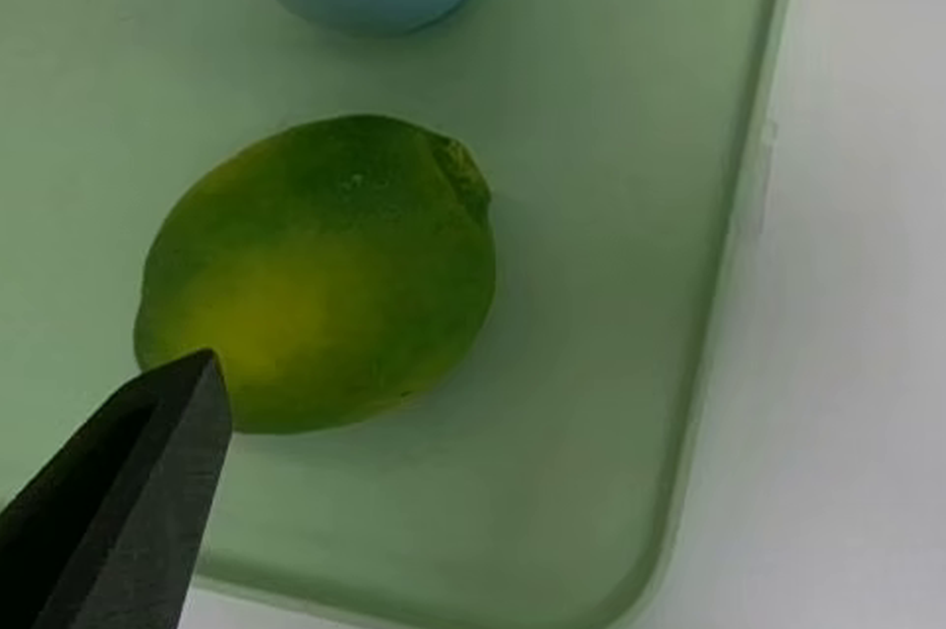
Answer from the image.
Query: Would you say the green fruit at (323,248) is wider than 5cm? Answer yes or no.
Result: yes
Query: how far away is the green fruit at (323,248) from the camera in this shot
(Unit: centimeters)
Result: around 26cm
